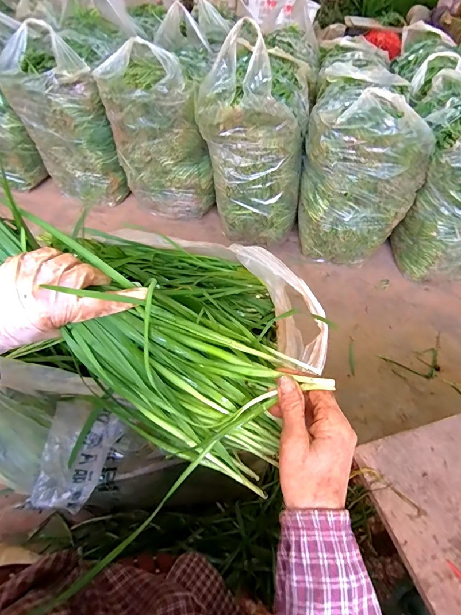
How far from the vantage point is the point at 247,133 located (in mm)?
979

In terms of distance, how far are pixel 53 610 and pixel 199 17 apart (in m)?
1.670

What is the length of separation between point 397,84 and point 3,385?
1362 millimetres

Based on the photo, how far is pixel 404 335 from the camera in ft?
3.366

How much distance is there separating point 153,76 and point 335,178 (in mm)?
611

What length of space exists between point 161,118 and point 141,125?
0.078 metres

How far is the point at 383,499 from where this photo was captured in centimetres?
40.6

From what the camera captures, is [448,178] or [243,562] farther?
[448,178]

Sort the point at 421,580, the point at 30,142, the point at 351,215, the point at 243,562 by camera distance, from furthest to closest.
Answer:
the point at 30,142 → the point at 351,215 → the point at 243,562 → the point at 421,580

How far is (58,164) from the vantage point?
128.6cm

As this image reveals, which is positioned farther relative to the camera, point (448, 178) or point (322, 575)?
point (448, 178)

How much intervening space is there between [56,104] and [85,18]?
0.409 meters

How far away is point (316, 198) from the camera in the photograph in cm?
107.2

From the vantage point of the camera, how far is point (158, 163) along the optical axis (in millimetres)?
1161

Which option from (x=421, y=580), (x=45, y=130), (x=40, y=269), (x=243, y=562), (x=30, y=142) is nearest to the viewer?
(x=40, y=269)

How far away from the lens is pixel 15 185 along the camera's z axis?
1.373 metres

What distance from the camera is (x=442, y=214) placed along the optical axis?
993 millimetres

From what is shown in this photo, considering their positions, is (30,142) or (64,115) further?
(30,142)

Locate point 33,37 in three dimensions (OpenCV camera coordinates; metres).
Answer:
(-0.715, -0.983, 1.247)

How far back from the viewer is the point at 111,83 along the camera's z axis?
101.5 cm

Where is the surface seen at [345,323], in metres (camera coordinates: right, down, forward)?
(0.356, 0.051, 1.047)

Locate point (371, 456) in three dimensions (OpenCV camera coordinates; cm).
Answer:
(18.4, 19.3, 44.1)

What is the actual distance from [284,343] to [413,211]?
2.767ft
